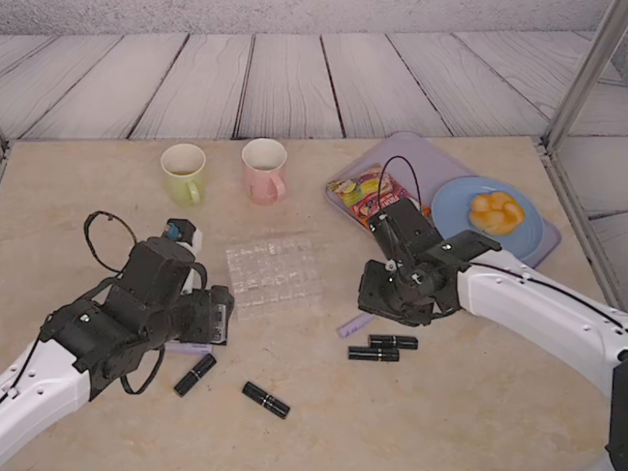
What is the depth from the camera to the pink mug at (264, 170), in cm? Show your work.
Opposite edges: (264, 136), (264, 204)
True size ≈ 12.4 cm
Size in the image = 204 - 136 = 68 px
Focal length ≈ 590 px
Distance = focal length · true size / size in the image = 590 · 12.4 / 68 = 107.6 cm
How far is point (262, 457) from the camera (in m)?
0.832
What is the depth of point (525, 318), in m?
0.552
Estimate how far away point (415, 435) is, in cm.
85.2
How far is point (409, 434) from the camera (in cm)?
85.2
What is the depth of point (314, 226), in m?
1.096
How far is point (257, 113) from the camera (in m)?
1.220
